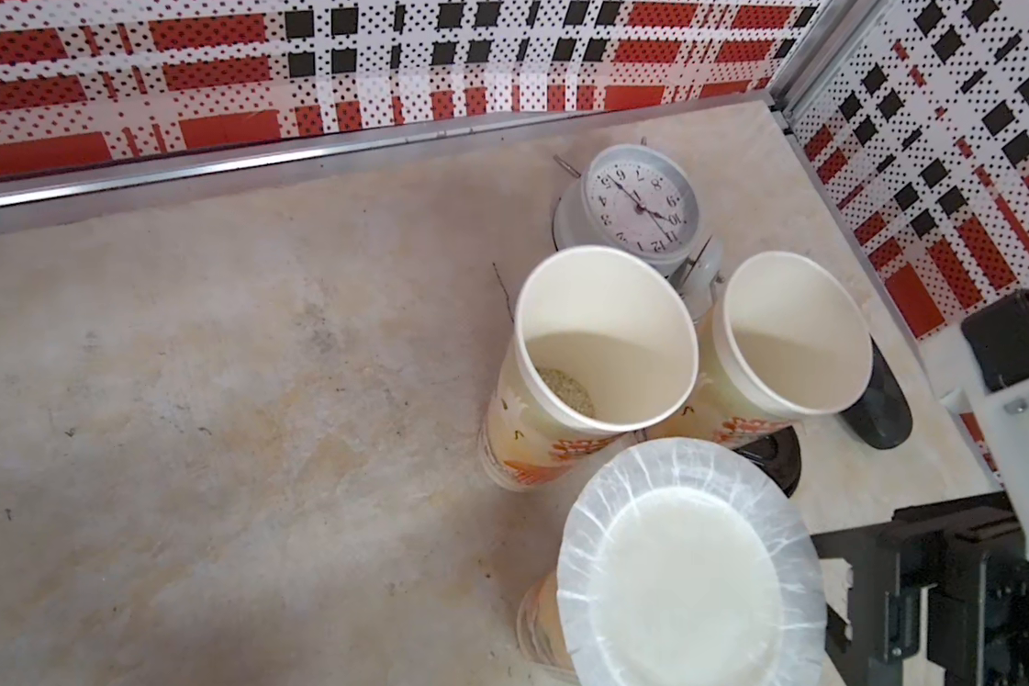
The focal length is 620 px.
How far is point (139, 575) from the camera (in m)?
0.34
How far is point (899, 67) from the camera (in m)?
0.61
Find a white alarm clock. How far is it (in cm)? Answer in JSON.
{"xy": [627, 206], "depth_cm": 48.6}
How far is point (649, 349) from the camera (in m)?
0.32
